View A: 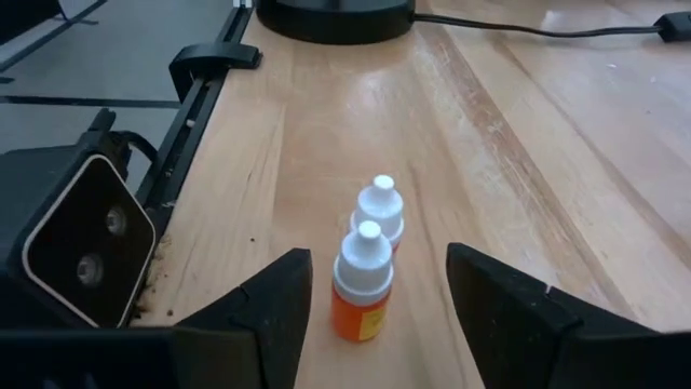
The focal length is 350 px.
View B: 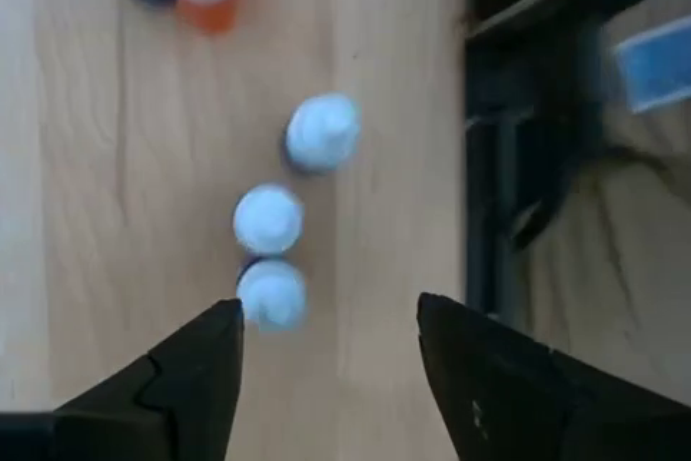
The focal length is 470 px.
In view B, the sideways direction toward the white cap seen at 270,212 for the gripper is left.
